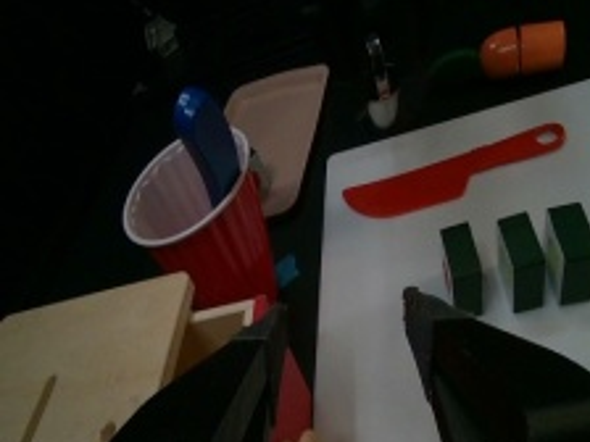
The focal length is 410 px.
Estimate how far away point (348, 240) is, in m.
0.347
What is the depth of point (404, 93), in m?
0.438
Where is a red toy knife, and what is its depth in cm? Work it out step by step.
Position in the image: (446, 177)
Opposite edges: (353, 210), (565, 139)
Apparent size = √((565 − 353)² + (210 − 139)²) = 224 px
True size ≈ 17.8 cm
Depth = focal length × true size / apparent size = 410 × 17.8 / 224 = 32.6 cm
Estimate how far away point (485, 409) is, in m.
0.089
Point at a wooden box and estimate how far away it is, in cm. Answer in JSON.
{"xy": [93, 398], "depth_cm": 20.3}
